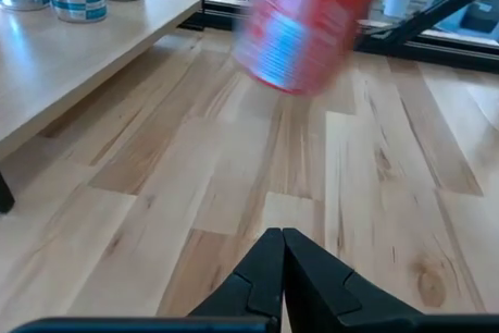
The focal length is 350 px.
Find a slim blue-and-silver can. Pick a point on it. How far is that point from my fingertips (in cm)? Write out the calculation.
Where the fingertips would meet: at (283, 245), depth ≈ 11.0 cm
Slim blue-and-silver can: at (78, 1), depth ≈ 35.7 cm
Ahead = object depth − fingertip depth = 35.7 − 11.0 = 24.7 cm
Right of the fingertips ≈ -18.7 cm
Down from the fingertips ≈ -20.6 cm
Distance = √(ahead² + right² + down²) = √(24.7² + (-18.7)² + (-20.6)²) = 37.2 cm
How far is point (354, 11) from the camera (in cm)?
18.7
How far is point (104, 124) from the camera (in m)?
0.31
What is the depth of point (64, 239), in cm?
21.4
